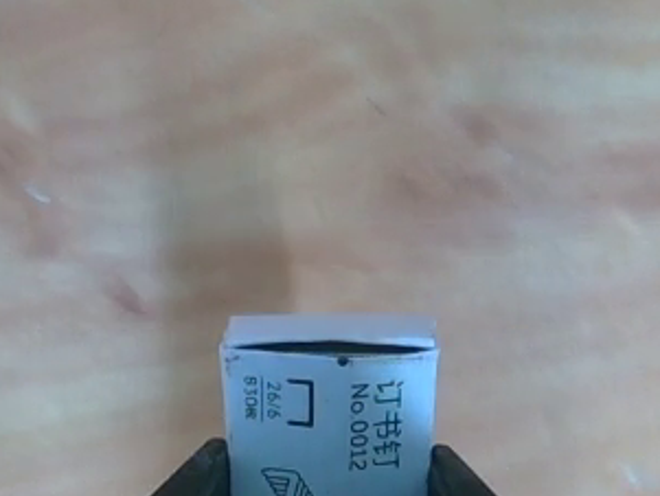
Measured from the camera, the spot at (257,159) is 189 millimeters away.
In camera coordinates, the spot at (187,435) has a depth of 197 millimeters.
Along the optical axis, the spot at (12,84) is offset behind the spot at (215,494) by 66 millimeters.
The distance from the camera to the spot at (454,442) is 202 millimeters.
